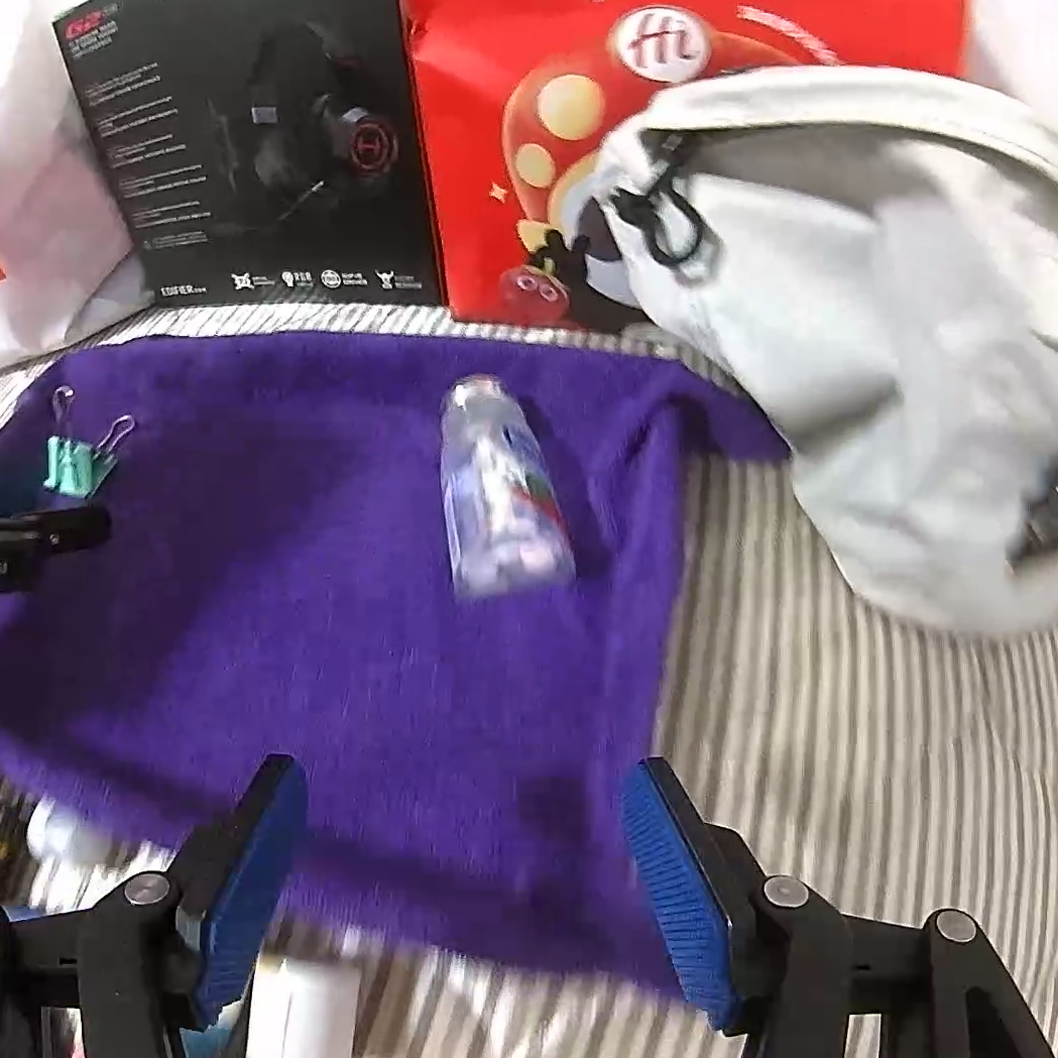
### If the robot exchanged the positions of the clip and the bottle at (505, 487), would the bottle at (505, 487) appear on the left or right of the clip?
left

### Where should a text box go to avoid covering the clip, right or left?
right

